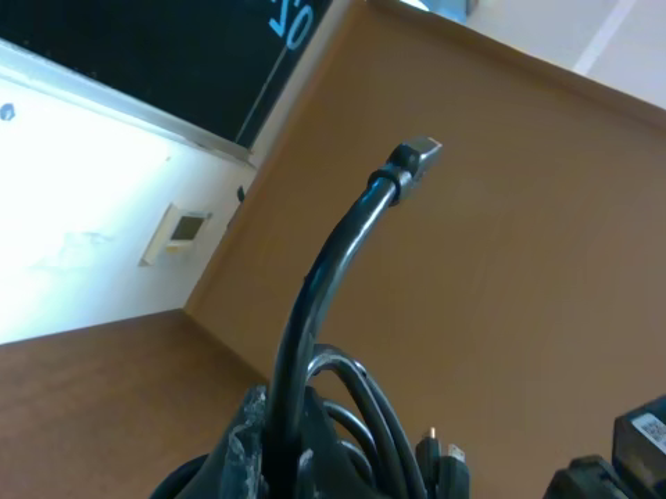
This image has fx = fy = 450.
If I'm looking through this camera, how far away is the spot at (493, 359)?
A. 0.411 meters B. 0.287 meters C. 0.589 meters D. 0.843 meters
D
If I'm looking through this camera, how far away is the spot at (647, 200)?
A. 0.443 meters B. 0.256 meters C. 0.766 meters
C
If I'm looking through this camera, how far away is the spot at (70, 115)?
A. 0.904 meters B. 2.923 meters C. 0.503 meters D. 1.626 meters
C
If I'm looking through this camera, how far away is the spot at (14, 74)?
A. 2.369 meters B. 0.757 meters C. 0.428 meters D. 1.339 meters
C
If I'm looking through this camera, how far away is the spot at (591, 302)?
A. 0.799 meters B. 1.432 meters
A
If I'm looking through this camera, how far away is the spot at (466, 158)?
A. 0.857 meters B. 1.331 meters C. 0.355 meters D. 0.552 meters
A
